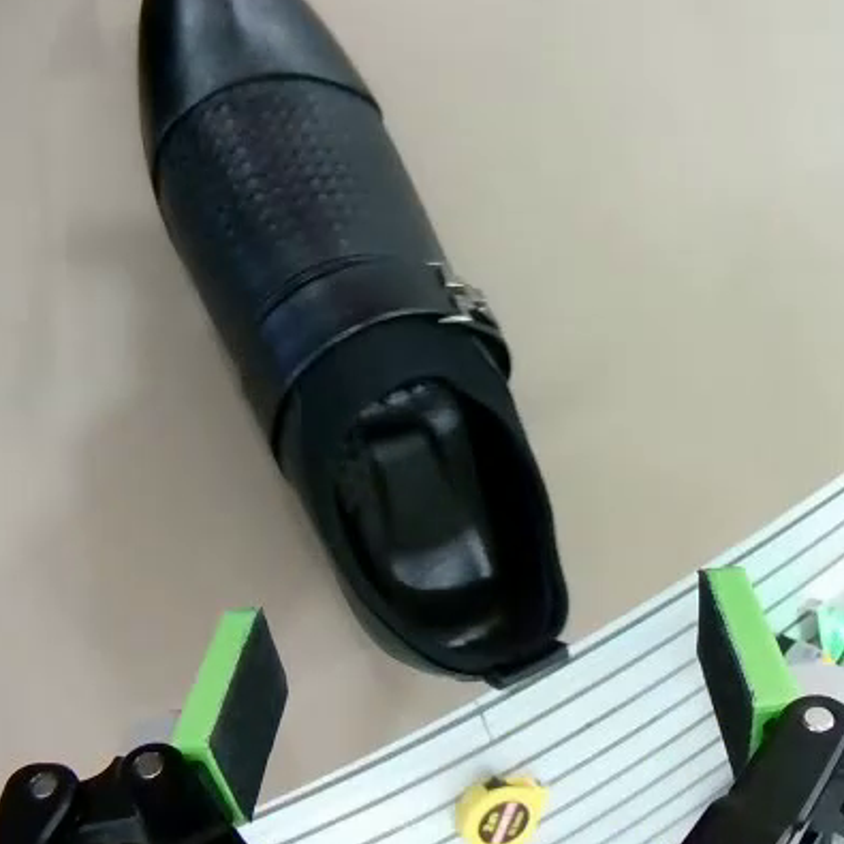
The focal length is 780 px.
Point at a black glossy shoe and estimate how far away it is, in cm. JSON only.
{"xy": [370, 355], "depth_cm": 19.9}
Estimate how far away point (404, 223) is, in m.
0.235
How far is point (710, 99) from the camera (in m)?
0.352
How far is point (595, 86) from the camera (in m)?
0.324
